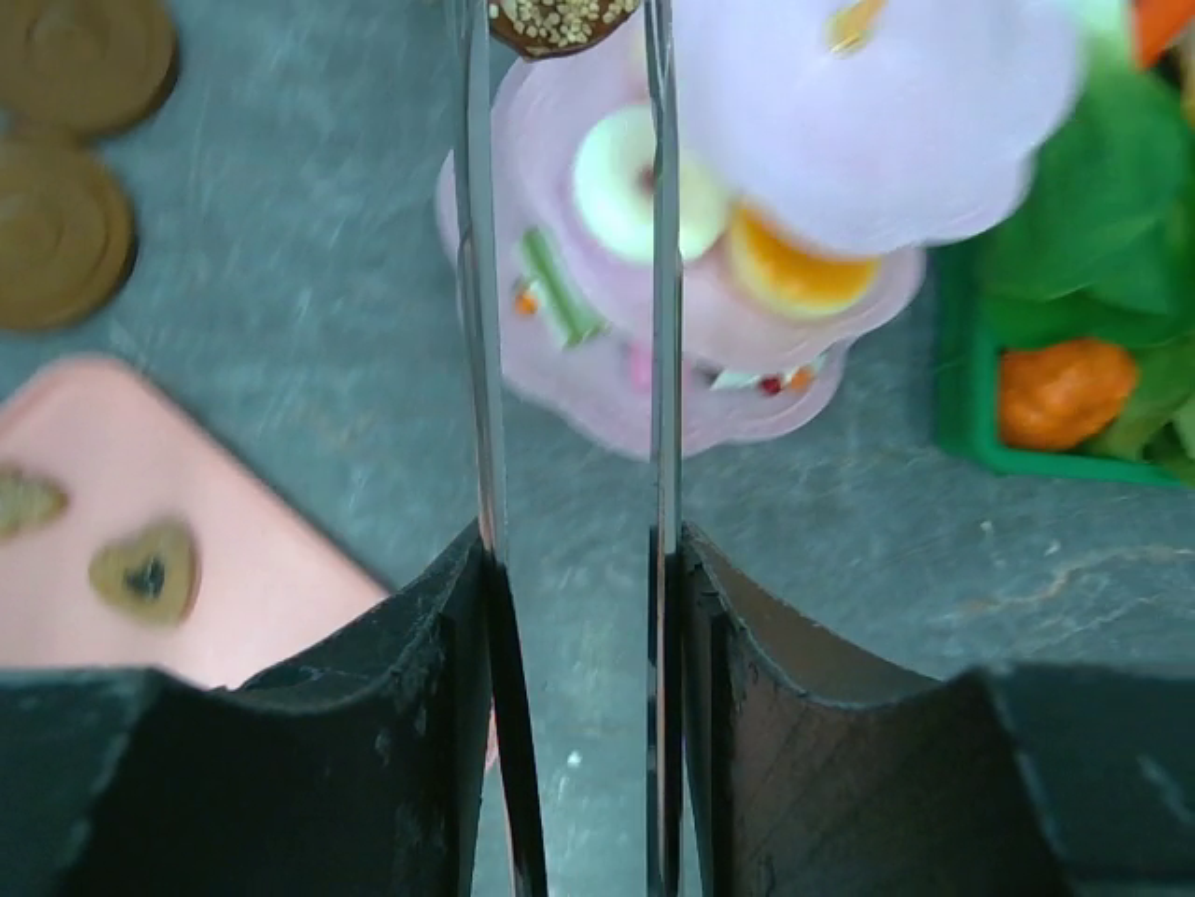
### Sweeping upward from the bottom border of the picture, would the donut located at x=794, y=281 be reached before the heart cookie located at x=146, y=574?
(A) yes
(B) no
(B) no

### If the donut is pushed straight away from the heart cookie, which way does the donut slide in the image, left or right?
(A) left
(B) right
(B) right

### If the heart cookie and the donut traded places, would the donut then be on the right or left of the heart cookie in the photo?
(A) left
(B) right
(A) left

